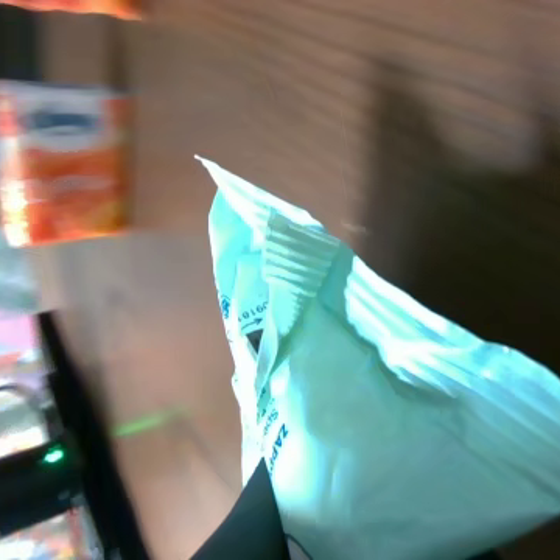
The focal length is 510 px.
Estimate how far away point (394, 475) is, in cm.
6.4
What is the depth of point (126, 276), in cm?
28.5
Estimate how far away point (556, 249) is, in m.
0.078
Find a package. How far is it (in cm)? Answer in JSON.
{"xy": [55, 125], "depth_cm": 22.2}
